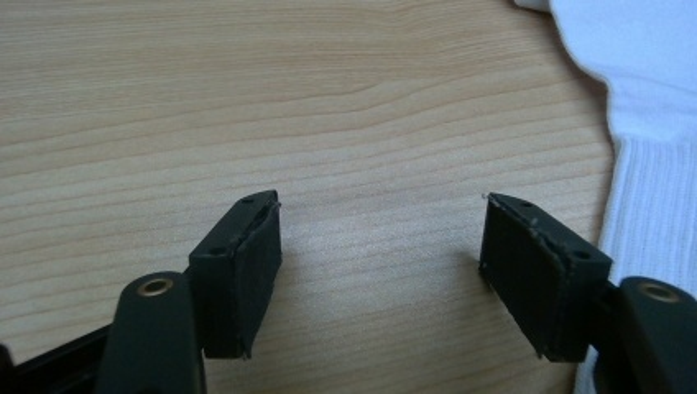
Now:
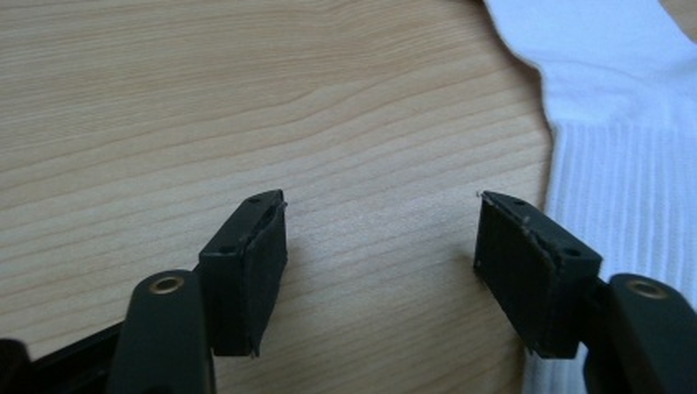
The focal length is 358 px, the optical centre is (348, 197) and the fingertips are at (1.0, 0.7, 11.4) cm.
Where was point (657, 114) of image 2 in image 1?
out of view
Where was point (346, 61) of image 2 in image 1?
[410, 60]
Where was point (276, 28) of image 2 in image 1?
[344, 24]
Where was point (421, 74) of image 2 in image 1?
[484, 78]
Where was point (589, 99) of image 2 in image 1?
[657, 116]
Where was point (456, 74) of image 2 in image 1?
[519, 81]
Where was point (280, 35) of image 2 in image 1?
[347, 30]
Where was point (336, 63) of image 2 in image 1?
[400, 61]
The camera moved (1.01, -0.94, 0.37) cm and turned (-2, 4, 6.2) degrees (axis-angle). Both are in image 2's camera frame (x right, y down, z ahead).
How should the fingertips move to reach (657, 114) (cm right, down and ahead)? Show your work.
Match in image 1: out of view, so can't triangulate
Depth ≈ 13.6 cm
Right of the camera ≈ 11.9 cm
Down from the camera ≈ -3.2 cm
Offset = (right, down, depth) − fingertips = (11.9, -3.2, 13.6) − (1.0, 0.7, 11.4) = (10.9, -3.9, 2.2) cm
If I closed now, would that point be between the fingertips? no
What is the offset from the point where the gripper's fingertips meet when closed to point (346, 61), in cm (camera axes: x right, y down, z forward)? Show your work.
Match in image 1: (410, 60)
Lens distortion: small
Without the rotation = (410, 60) rotated by (2, -4, -6.2) degrees = (369, 42)
Disparity in x = 369 − 346 = 23 px
Pixels from centre = 369 − 348 = 21 px
Depth = (focal length × move right − pixels from centre × move ahead) / disparity = (358 × 1.01 − 21 × 0.37) / 23 = (361.58 − 7.77) / 23 = 353.81 / 23 = 15.4 cm
Right of the camera = (x − centre x) × depth / focal length = (346 − 348) × 15.4 / 358 = -0.1 cm
Down from the camera = (y − centre y) × depth / focal length = (61 − 197) × 15.4 / 358 = -5.9 cm
Offset = (right, down, depth) − fingertips = (-0.1, -5.9, 15.4) − (1.0, 0.7, 11.4) = (-1.1, -6.6, 4.0) cm
If I closed now, would that point be between the fingertips? no
